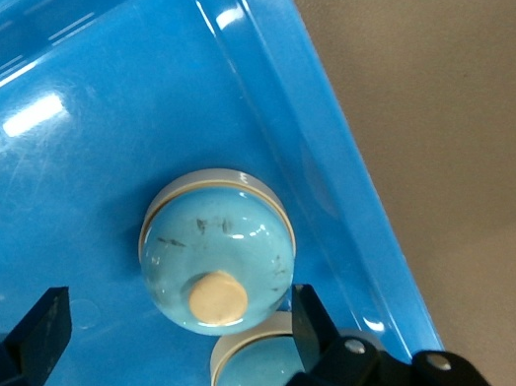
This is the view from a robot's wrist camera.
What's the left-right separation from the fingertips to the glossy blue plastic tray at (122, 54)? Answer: left 0.021 metres
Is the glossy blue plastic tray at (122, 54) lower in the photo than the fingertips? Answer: no
